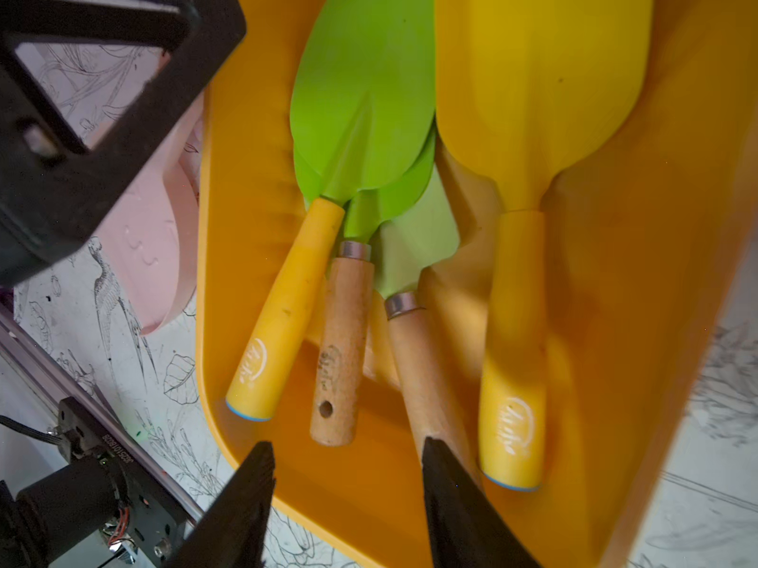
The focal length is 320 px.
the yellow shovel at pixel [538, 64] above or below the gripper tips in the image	above
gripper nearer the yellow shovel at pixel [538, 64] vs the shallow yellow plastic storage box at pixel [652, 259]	the shallow yellow plastic storage box
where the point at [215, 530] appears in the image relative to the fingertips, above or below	below
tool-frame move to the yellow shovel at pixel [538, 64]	6.9 cm to the right, 10.2 cm up, 7.8 cm forward
